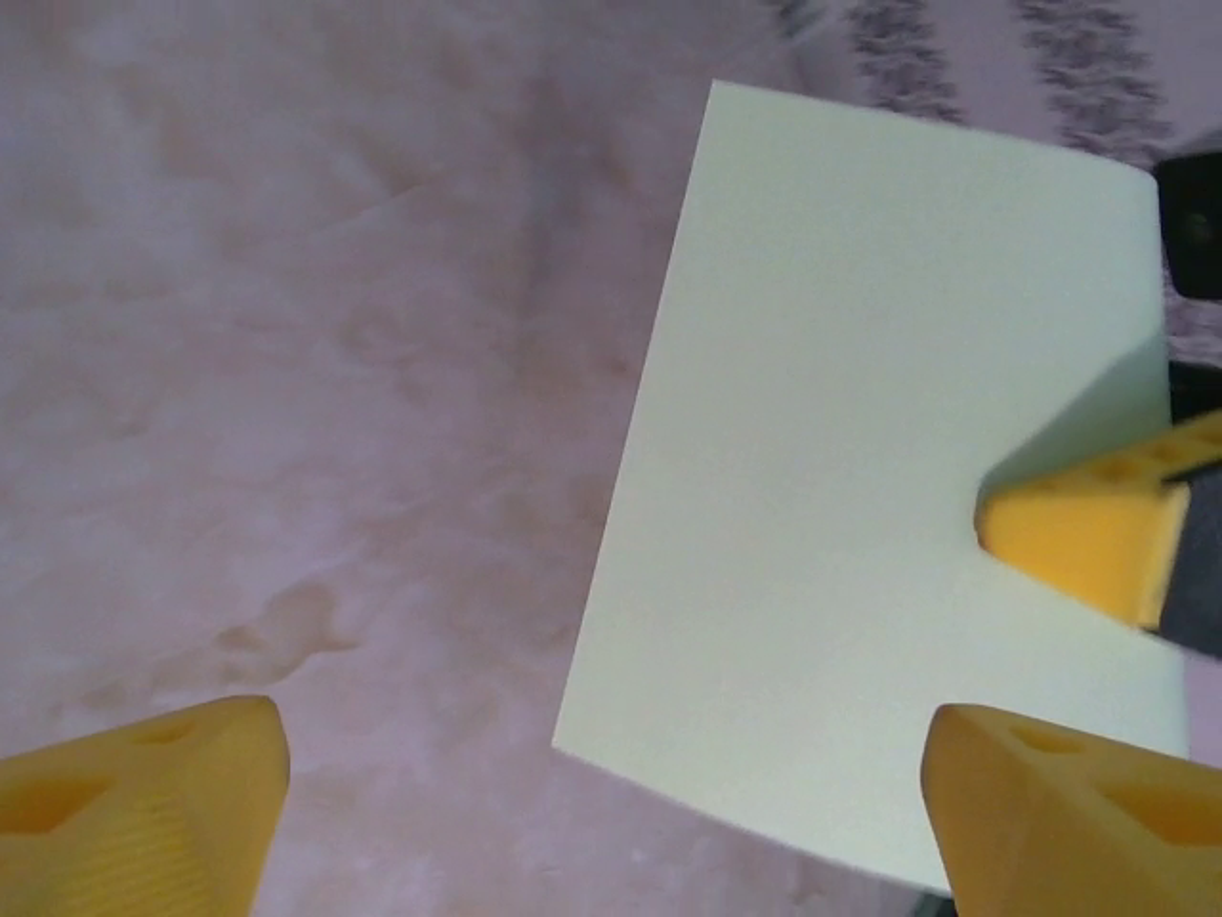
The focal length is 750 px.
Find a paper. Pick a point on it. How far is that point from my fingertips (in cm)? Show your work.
Where the fingertips would meet: pixel (604, 739), depth: about 9.4 cm
Paper: pixel (909, 314), depth: about 18.2 cm
Forward = object depth - fingertip depth = 18.2 - 9.4 = 8.8 cm
Right of the fingertips: about 7.5 cm
Down from the fingertips: about -7.1 cm
Straight-line distance = sqrt(forward^2 + right^2 + down^2) = sqrt(8.8^2 + 7.5^2 + (-7.1)^2) = 13.6 cm
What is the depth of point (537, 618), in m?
0.312
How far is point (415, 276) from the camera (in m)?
0.314
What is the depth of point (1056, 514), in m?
0.168
